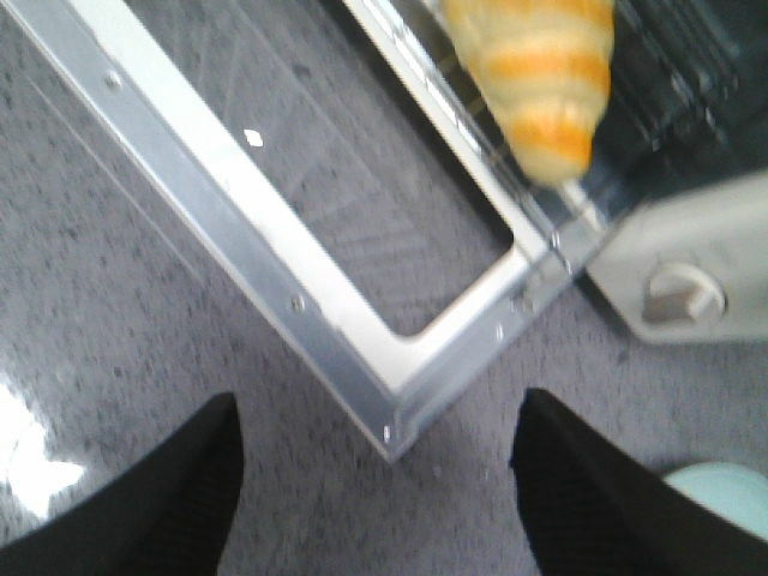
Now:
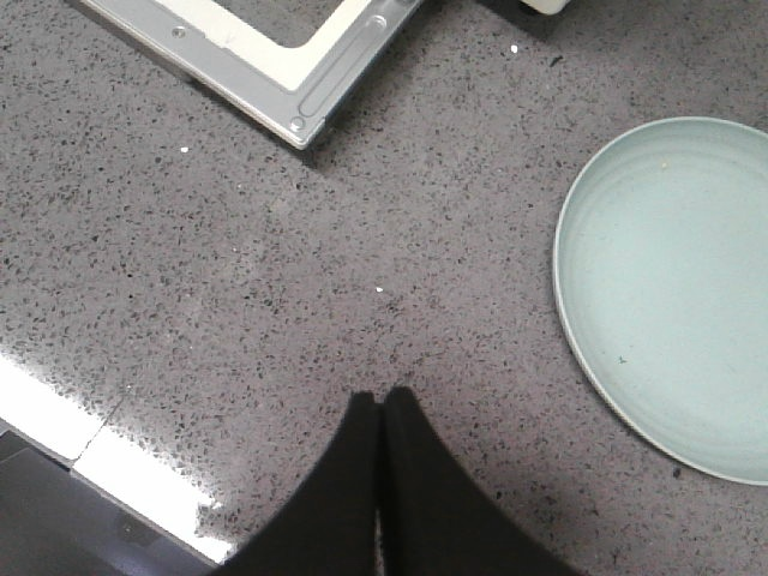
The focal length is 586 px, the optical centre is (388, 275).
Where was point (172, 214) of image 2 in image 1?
hidden
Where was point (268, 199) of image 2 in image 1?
[326, 477]
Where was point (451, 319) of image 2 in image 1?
out of view
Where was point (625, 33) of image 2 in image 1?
hidden
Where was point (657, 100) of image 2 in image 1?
[693, 419]
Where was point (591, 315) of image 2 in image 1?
out of view
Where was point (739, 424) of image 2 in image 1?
out of view
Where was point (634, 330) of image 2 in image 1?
out of view
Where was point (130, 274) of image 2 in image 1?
hidden
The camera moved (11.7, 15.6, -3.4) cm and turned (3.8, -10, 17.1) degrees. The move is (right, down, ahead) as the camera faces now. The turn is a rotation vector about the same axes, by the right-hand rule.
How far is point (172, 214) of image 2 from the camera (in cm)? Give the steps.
Match in image 1: hidden, so can't triangulate
Depth ≈ 30.5 cm
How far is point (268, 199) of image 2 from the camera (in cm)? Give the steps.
Match in image 1: (326, 477)
Lens distortion: small
Corrected for the turn = (326, 477) rotated by (-3.8, 10, -17.1) degrees = (497, 517)
Parallax in y = 517 - 199 = 318 px
Pixels from centre = 517 - 275 = 242 px
Depth = (focal length · move down - pixels from centre · move ahead) / parallax = (586 · 15.6 - 242 · (-3.4)) / 318 = (9141.6 - (-822.8)) / 318 = 9964.4 / 318 = 31.3 cm
